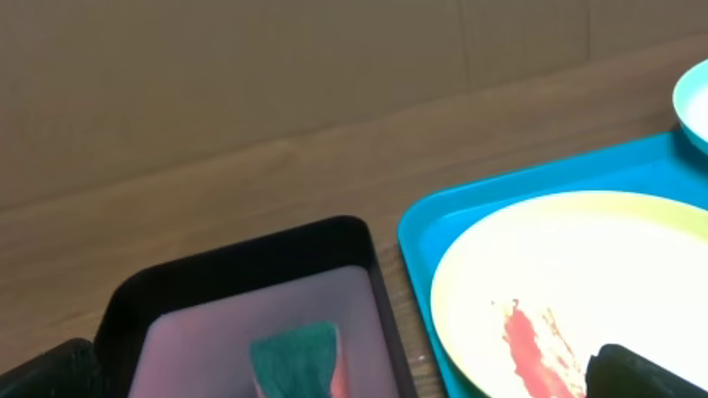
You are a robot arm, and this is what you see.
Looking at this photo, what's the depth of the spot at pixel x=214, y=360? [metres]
Around 0.330 metres

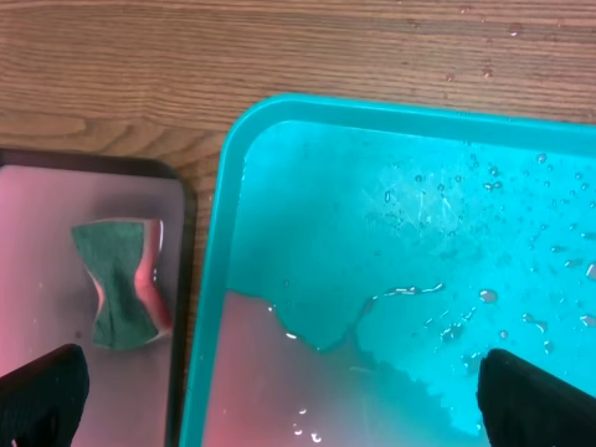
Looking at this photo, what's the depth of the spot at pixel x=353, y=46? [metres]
Around 0.285 metres

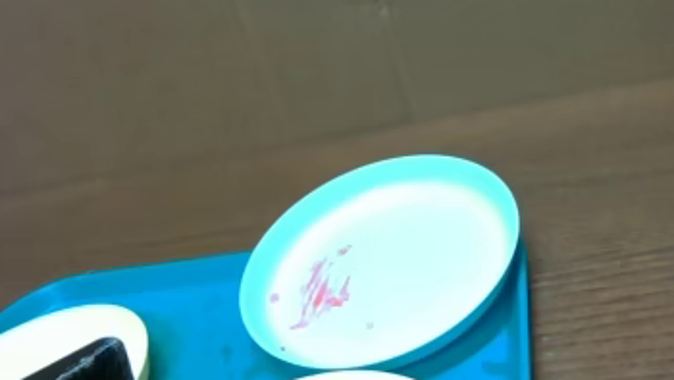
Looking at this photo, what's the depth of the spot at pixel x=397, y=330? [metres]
Around 0.362 metres

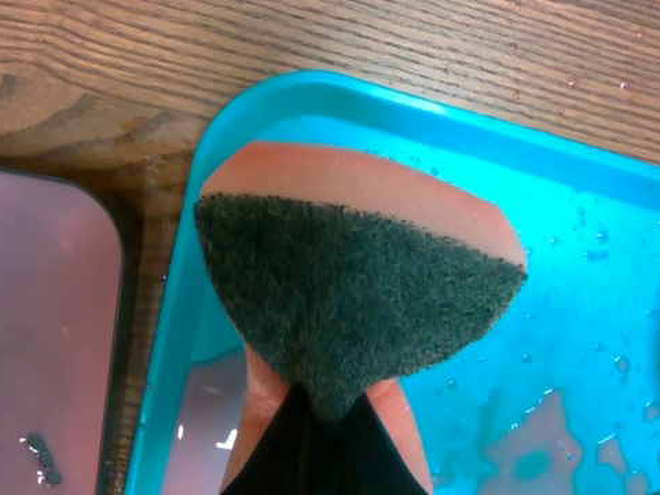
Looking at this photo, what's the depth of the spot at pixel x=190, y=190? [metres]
Around 0.170 metres

